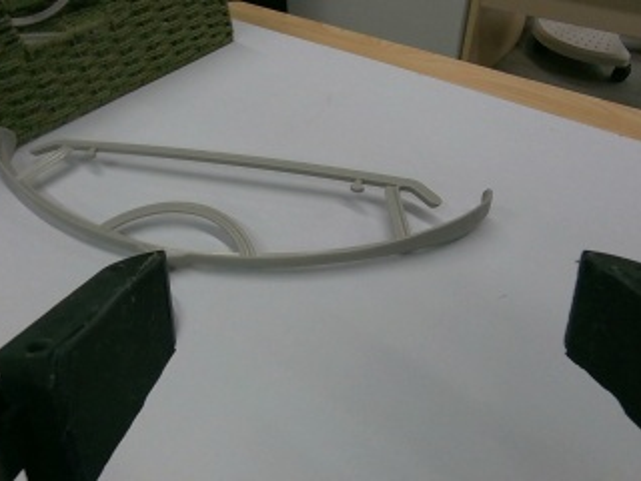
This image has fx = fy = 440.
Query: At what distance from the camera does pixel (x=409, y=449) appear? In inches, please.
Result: 8.1 inches
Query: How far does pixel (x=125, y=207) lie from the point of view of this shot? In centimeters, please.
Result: 33.8 centimeters
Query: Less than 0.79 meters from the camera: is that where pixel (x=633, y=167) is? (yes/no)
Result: yes
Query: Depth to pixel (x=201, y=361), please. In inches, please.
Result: 9.6 inches
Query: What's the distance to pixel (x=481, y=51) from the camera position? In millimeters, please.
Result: 1509 millimeters
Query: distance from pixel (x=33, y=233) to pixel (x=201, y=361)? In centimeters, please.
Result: 18.1 centimeters
